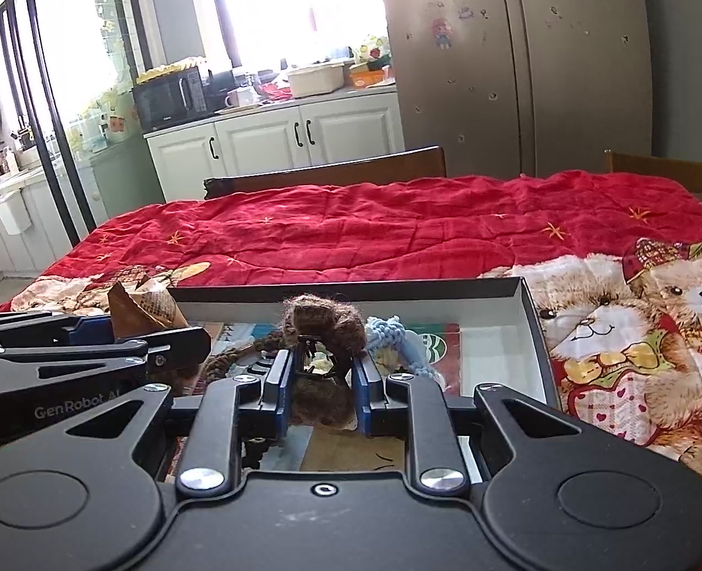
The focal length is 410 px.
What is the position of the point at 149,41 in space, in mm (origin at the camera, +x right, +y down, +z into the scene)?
(-1158, -1412, 1860)

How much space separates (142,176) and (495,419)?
2.389m

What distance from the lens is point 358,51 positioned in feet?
5.452

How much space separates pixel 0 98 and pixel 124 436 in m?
4.227

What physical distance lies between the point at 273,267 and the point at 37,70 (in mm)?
1778

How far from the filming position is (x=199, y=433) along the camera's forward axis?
0.068m

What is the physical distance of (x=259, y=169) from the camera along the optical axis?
72.19 inches

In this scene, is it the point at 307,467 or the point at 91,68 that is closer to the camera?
the point at 307,467

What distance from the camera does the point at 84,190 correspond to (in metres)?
1.685

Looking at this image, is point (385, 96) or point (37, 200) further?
point (37, 200)

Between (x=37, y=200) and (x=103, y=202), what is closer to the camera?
(x=103, y=202)

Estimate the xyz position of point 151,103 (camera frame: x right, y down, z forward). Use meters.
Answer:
(-1.026, -0.937, 1.785)

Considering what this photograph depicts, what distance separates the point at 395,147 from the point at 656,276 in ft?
4.840

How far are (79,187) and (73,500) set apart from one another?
201.5 cm

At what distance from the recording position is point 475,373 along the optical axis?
0.794 feet

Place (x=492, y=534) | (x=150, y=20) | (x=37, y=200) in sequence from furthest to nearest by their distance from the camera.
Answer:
(x=37, y=200), (x=150, y=20), (x=492, y=534)

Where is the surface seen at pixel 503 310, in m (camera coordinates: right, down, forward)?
(0.106, 0.018, 0.270)

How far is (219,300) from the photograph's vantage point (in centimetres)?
32.2

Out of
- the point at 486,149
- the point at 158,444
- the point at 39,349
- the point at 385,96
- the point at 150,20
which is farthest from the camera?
the point at 150,20

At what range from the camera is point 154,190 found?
2.114 metres

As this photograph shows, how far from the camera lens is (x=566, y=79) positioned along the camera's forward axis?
1.043m

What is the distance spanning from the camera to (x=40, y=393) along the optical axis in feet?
0.306

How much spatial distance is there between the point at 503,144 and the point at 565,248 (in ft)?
3.318
